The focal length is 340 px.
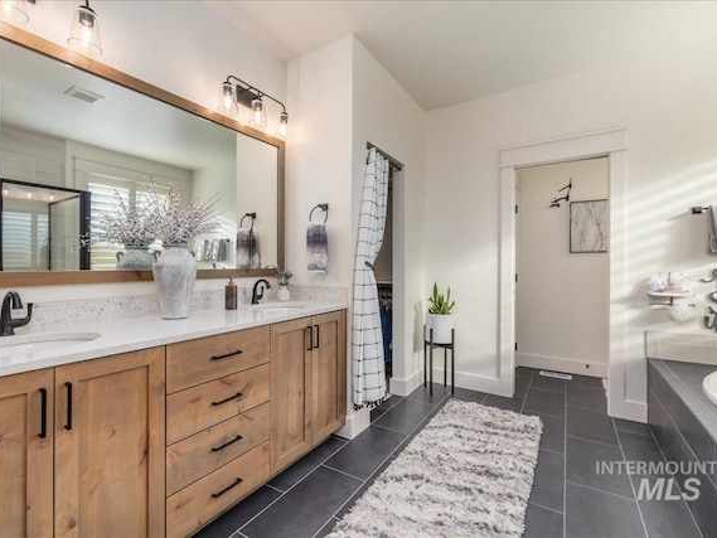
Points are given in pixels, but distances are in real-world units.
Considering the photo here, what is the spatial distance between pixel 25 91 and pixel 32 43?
20 centimetres

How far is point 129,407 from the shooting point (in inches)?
44.5

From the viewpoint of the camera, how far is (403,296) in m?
3.11

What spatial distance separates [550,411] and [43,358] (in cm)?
313

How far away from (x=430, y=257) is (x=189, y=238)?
236cm

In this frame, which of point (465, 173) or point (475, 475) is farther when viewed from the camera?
point (465, 173)

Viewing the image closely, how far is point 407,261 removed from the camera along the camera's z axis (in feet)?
10.4

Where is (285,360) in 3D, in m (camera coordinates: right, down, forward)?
(-0.39, 0.49, 1.80)

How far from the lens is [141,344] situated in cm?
115

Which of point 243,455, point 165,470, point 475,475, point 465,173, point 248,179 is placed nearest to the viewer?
point 165,470

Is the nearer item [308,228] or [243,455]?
[243,455]

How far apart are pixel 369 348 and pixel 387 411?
72 centimetres

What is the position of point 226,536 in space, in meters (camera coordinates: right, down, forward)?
(-0.56, 1.14, 1.43)

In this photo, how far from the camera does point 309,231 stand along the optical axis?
7.70ft

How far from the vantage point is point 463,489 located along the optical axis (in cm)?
174

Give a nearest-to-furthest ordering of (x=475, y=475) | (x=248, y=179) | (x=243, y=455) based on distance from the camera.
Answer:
(x=243, y=455)
(x=475, y=475)
(x=248, y=179)

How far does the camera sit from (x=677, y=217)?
252cm

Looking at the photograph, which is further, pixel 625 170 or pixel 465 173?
pixel 465 173

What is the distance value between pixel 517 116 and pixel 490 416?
8.42 feet

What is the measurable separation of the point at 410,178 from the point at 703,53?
85.8 inches

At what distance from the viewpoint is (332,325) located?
2181mm

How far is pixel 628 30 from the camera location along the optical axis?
2.36 metres

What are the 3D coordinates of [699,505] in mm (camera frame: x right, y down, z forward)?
(1484, 1032, 1533)
